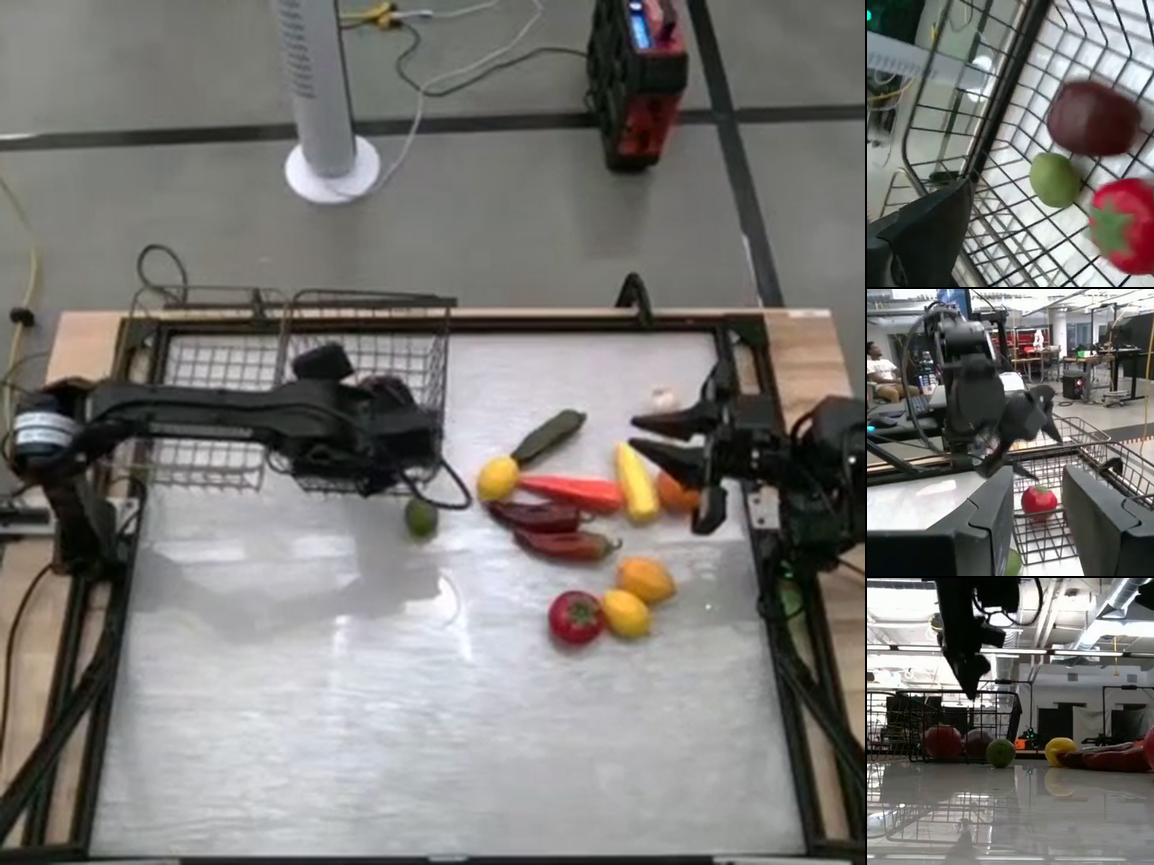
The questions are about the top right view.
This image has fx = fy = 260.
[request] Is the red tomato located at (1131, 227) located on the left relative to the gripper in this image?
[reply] No.
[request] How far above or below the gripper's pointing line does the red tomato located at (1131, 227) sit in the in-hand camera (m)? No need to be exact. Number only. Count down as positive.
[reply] 0.05
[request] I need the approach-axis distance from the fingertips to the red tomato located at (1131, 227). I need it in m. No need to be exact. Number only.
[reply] 0.05
